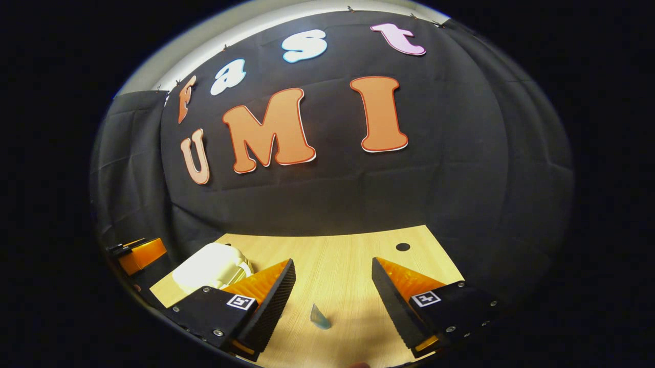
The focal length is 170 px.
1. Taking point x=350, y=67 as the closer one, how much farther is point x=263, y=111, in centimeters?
around 9.5 centimetres
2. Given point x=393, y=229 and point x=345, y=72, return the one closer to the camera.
point x=345, y=72
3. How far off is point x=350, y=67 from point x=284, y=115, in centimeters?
around 30.8 centimetres
